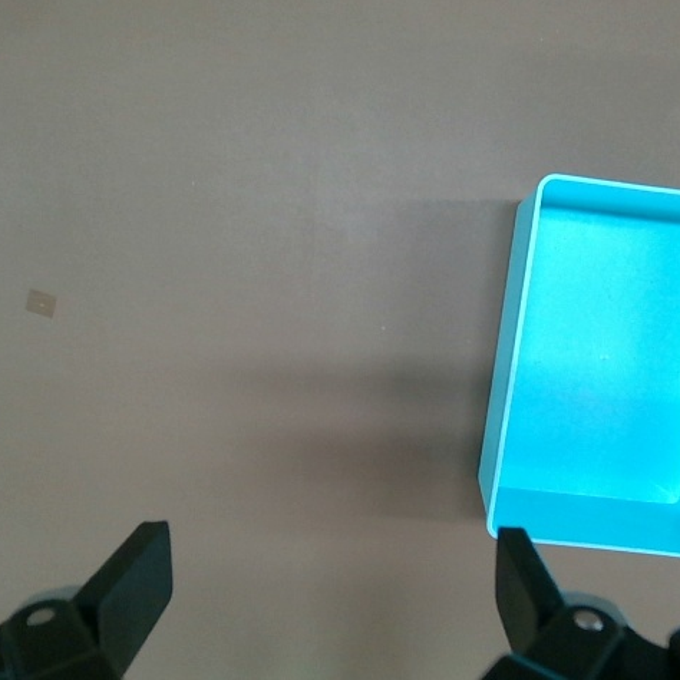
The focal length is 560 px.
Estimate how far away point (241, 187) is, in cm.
54.1
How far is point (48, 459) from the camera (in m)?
0.58
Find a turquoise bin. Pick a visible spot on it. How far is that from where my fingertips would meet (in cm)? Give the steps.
Where the fingertips would meet: at (338, 540), depth ≈ 16.4 cm
Turquoise bin: at (653, 307), depth ≈ 55.4 cm
Forward = object depth - fingertip depth = 55.4 - 16.4 = 39.0 cm
Right of the fingertips ≈ 29.0 cm
Down from the fingertips ≈ -9.0 cm
Distance = sqrt(forward^2 + right^2 + down^2) = sqrt(39.0^2 + 29.0^2 + (-9.0)^2) = 49.4 cm
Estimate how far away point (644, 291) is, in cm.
55.2
